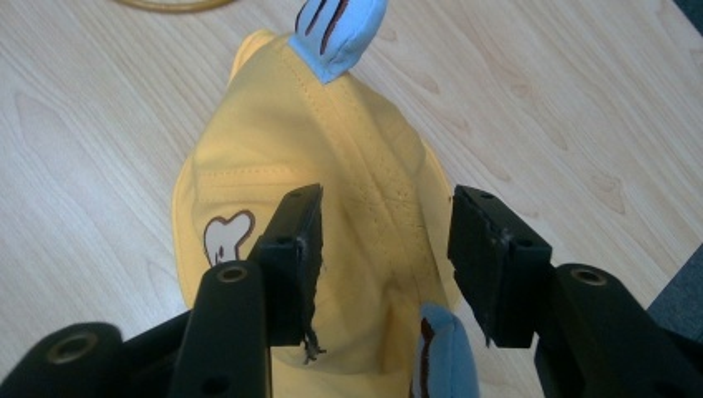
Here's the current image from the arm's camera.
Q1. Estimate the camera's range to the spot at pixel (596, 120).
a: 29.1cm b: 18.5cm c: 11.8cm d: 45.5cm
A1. a

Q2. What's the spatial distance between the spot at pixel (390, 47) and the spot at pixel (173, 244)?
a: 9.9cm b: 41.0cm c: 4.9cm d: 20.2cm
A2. d

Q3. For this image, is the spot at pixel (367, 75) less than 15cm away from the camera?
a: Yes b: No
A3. b

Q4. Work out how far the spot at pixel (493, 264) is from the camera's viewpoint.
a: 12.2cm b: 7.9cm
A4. b

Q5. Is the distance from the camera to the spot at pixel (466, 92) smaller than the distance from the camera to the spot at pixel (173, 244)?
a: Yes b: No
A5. b

